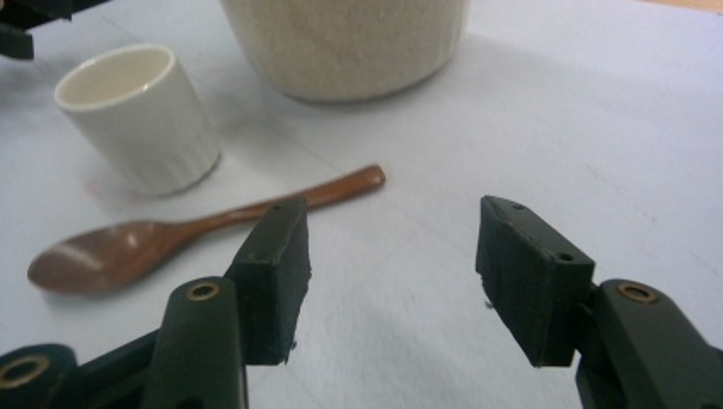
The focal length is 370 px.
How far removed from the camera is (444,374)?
0.143 metres

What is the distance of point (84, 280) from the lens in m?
0.184

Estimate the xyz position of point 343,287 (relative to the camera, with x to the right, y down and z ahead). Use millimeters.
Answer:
(-8, 39, 173)

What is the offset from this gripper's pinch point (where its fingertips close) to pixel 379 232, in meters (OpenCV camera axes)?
(0.001, 0.008, 0.078)

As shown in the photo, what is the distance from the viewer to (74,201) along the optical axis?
0.778 ft

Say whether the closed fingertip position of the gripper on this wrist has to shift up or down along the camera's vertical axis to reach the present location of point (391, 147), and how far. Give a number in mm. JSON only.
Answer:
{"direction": "up", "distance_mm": 42}

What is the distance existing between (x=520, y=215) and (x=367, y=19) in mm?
161

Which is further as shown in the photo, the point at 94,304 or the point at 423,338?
the point at 94,304

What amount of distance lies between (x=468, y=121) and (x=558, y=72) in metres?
0.084

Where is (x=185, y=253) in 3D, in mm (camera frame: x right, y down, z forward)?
(-94, 26, 198)

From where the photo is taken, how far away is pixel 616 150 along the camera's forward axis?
0.675ft

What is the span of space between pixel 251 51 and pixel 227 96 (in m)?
0.063

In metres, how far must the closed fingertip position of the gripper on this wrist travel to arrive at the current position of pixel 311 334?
0.075

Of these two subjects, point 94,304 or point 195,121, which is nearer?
point 94,304

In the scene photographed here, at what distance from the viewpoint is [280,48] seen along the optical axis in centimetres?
22.4

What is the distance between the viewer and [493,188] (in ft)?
0.656

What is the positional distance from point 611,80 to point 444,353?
8.61 inches

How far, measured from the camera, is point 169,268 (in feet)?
0.632

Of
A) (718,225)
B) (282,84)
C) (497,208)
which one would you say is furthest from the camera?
(282,84)

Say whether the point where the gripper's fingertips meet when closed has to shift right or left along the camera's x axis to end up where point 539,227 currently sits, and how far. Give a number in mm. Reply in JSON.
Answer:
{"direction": "right", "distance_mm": 30}

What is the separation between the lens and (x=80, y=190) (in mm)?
244

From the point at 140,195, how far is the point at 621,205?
0.272m

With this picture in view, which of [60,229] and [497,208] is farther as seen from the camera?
[60,229]

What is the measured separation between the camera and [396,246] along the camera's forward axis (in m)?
0.184

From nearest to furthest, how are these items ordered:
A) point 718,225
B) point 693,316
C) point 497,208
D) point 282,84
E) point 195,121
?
1. point 497,208
2. point 693,316
3. point 718,225
4. point 195,121
5. point 282,84

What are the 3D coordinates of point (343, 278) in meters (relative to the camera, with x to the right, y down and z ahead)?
(-0.008, 0.035, 0.176)

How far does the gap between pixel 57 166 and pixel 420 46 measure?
0.878 ft
